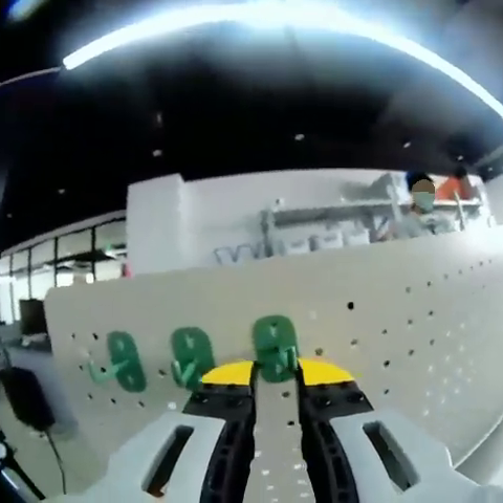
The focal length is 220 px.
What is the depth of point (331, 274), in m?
0.139
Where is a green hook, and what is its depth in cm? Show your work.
Pixel: (276, 346)
Edges: (255, 352), (297, 346)
Size in the image = sqrt((297 - 255)^2 + (352 - 346)^2) = 42 px
Real size: about 2.6 cm
Distance = focal length * real size / size in the image = 220 * 2.6 / 42 = 13.6 cm
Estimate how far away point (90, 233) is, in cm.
278.9
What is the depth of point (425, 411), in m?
0.134
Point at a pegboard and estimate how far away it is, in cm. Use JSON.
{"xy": [427, 335], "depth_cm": 14.3}
